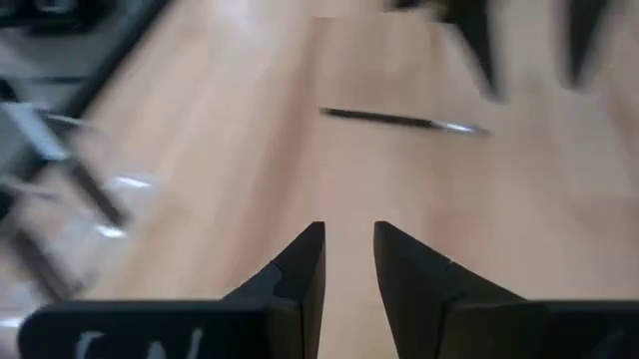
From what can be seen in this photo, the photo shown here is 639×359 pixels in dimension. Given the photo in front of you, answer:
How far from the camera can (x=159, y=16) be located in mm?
470

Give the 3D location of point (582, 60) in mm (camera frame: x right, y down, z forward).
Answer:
(168, -79, 206)

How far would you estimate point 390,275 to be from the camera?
3.43 inches

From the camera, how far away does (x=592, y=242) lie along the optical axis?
0.672 ft

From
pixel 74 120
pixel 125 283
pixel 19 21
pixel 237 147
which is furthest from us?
pixel 19 21

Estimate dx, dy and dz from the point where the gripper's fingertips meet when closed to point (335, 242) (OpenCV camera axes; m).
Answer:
(0.000, 0.025, 0.127)

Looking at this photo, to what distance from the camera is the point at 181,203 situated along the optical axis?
0.280 metres

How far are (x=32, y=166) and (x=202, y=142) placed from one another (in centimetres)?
18.3

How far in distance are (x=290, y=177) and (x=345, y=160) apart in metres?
0.049

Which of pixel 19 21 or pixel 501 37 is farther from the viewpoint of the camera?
pixel 19 21

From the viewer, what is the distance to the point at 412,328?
0.074 meters

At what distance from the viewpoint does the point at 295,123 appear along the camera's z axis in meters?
0.308

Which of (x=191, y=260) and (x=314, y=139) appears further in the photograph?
(x=314, y=139)

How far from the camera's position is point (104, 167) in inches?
12.57

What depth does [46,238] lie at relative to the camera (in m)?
0.281

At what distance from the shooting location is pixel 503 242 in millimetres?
215

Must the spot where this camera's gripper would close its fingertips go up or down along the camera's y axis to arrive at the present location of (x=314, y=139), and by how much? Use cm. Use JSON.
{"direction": "up", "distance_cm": 5.8}

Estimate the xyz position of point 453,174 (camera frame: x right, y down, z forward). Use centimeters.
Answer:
(10.2, -0.7, 24.9)

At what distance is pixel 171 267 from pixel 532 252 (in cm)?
25.8

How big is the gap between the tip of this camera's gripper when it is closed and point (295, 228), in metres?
0.143

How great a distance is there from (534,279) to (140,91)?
1.400ft

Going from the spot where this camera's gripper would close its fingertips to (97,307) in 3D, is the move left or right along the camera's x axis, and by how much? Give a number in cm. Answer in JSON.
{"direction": "left", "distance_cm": 3.5}

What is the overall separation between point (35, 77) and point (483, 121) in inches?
108.07

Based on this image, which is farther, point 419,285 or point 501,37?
point 501,37

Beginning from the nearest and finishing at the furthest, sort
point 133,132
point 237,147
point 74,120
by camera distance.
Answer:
1. point 237,147
2. point 133,132
3. point 74,120

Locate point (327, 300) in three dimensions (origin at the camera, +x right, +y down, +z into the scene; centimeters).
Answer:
(0.4, 7.9, 21.6)

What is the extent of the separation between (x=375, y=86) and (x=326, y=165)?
101 mm
